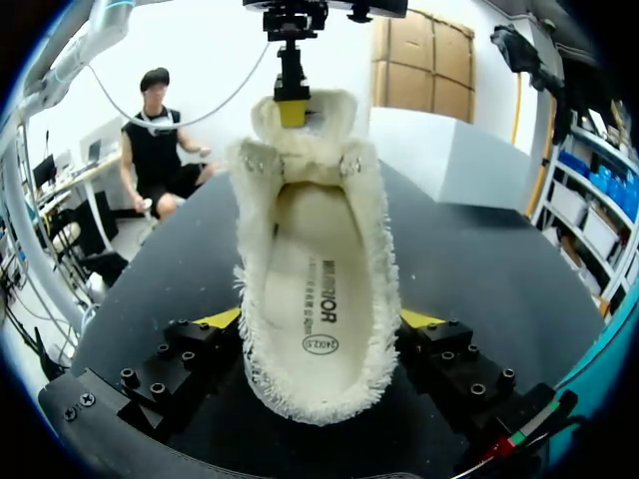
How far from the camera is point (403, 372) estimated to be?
0.098 meters

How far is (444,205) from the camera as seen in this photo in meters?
0.303

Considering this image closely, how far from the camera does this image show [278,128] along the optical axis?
0.533 feet

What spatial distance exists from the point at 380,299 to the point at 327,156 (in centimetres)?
13.2

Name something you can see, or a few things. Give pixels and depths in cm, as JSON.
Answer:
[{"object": "fleece-lined tongue", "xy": [324, 130], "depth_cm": 16.6}, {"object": "insole", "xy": [315, 280], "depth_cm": 12.9}]

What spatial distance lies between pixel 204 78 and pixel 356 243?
5.674 feet

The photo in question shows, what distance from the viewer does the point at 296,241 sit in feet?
0.510

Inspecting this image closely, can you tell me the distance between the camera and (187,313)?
12.2cm

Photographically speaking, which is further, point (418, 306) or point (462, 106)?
point (462, 106)

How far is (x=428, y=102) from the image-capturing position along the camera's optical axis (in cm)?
107.0

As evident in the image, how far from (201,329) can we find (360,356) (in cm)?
7.2

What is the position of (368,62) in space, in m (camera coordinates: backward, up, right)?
(-1.070, 1.205, 0.347)

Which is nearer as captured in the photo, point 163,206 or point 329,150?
point 329,150

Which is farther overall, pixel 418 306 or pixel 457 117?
pixel 457 117

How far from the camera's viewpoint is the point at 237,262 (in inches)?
6.75

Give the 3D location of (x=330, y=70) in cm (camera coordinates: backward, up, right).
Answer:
(-111.5, 112.7, 8.2)

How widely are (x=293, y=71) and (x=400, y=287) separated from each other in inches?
6.82

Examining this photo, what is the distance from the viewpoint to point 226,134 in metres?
1.349
